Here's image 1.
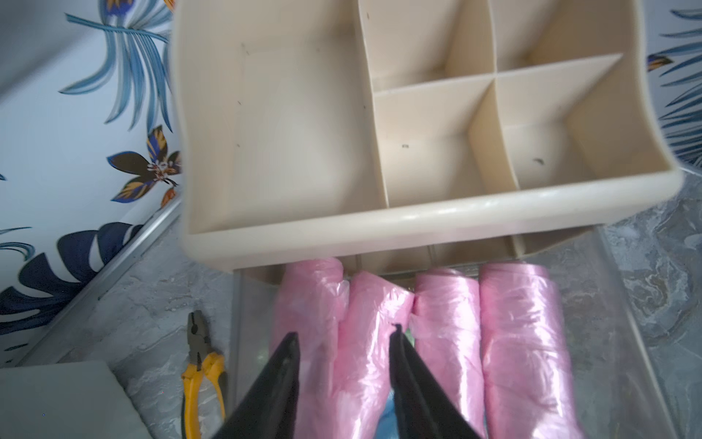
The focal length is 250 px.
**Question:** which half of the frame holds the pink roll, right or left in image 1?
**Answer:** right

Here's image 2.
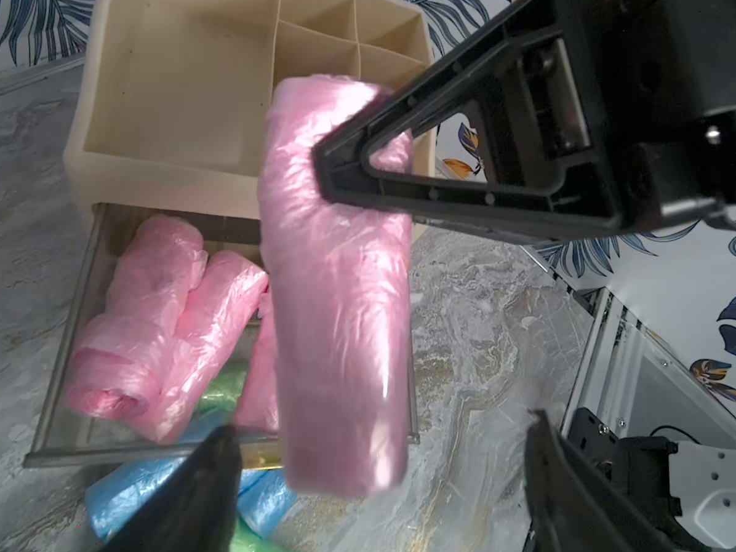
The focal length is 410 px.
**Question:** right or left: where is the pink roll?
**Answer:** left

